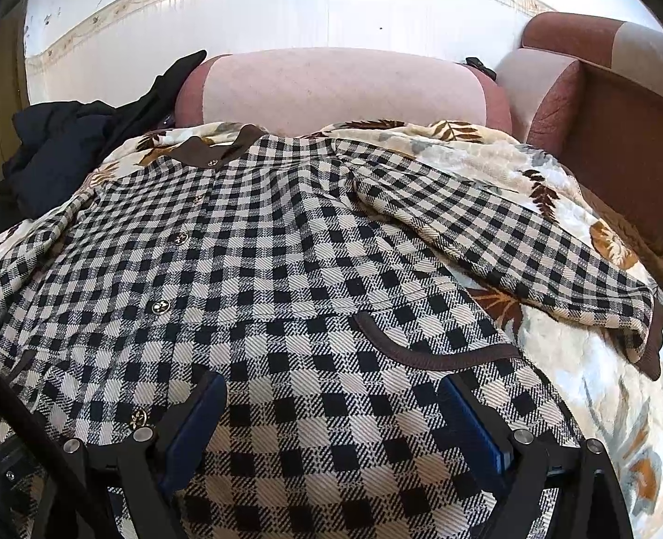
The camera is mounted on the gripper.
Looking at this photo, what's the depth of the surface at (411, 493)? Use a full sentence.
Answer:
From the viewpoint of this photo, the surface at (411, 493) is 9 cm away.
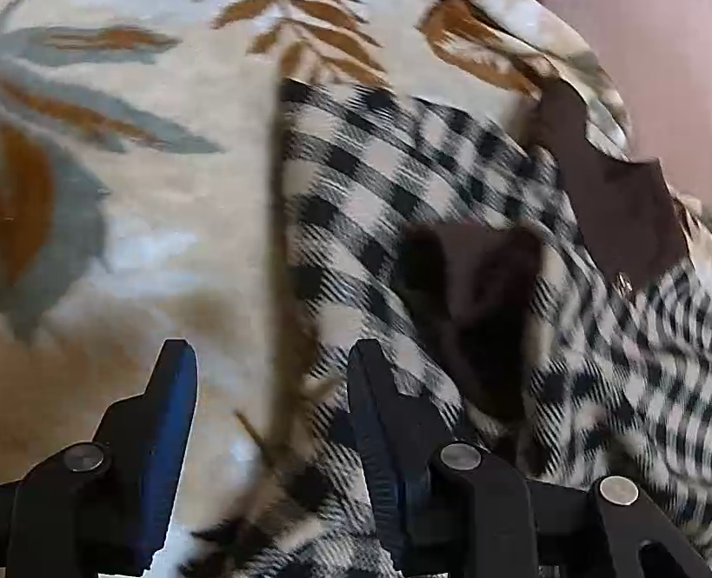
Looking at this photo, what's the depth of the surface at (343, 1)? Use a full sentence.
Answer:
From the viewpoint of this photo, the surface at (343, 1) is 26 cm away.
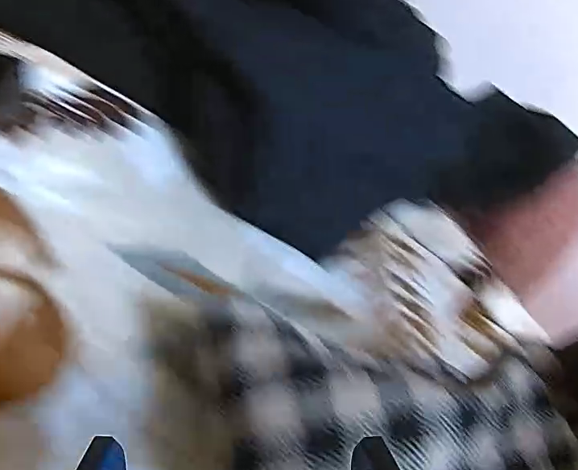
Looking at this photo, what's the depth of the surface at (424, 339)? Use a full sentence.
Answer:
From the viewpoint of this photo, the surface at (424, 339) is 39 cm away.
